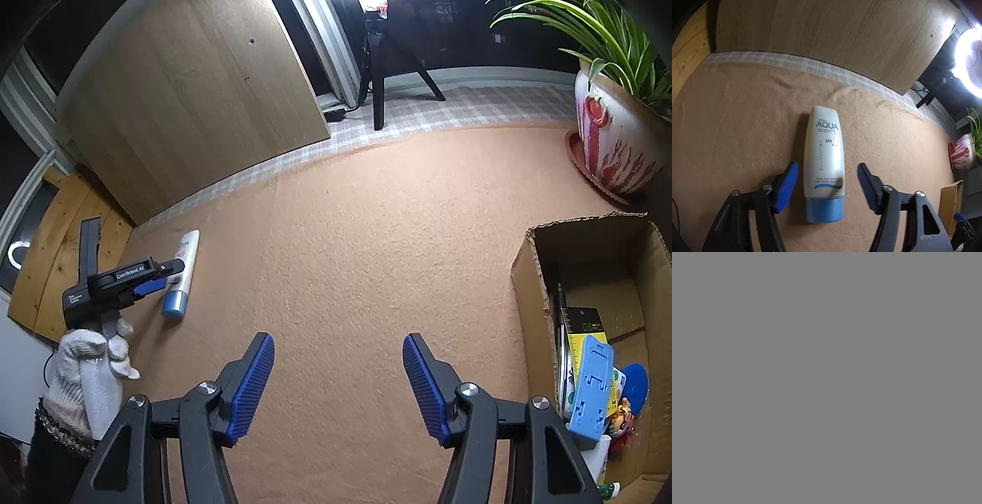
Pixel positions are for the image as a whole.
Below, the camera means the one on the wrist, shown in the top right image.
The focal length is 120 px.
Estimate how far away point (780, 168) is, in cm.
13.0
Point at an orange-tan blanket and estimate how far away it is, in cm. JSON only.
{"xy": [730, 120], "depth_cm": 12.7}
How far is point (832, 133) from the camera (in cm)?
14.2
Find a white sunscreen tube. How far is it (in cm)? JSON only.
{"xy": [824, 155], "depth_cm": 12.6}
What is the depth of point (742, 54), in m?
0.175
